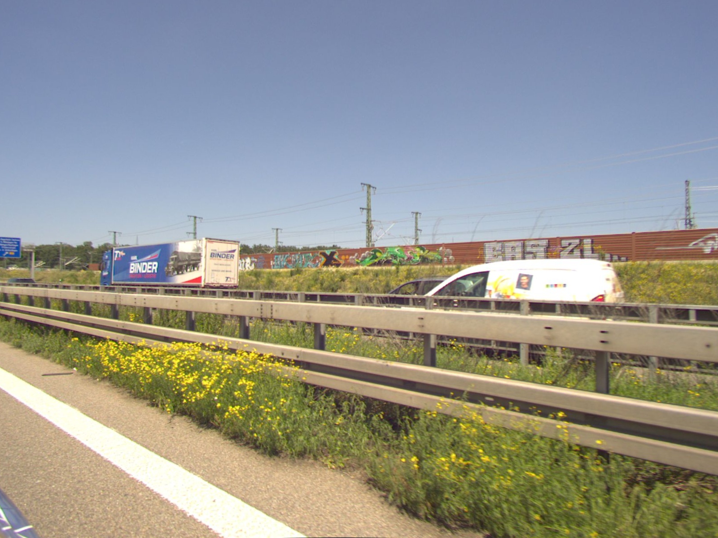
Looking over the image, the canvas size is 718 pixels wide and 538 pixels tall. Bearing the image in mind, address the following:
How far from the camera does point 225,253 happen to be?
1014 inches

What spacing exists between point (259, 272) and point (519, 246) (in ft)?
71.9

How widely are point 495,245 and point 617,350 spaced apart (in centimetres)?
3717

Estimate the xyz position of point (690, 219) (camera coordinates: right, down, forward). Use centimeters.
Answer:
(4133, -607, 5759)

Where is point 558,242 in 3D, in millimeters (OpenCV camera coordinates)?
(15441, -1978, 35502)

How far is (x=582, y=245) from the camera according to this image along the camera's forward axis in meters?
34.4

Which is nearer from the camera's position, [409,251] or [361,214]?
[409,251]

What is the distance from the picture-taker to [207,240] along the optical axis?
2660 centimetres

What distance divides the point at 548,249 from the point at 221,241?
2508 cm

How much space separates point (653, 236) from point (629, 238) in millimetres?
1440

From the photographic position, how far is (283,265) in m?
56.1

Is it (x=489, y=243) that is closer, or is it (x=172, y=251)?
(x=172, y=251)

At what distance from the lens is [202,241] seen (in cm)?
2700

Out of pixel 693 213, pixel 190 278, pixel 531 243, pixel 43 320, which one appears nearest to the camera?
pixel 43 320

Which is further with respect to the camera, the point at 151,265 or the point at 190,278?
the point at 151,265

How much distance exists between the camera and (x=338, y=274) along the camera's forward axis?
4718 centimetres

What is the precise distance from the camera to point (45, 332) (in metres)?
9.61

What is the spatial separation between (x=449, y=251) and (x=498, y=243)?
4.58 meters

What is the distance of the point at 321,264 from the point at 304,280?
3.77 m

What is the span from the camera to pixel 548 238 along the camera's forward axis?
1416 inches

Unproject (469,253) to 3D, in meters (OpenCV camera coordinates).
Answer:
(9.79, -1.32, 40.19)

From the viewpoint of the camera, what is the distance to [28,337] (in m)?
9.14

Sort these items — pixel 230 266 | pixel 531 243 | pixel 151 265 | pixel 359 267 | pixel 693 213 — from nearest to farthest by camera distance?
pixel 230 266 → pixel 151 265 → pixel 531 243 → pixel 359 267 → pixel 693 213
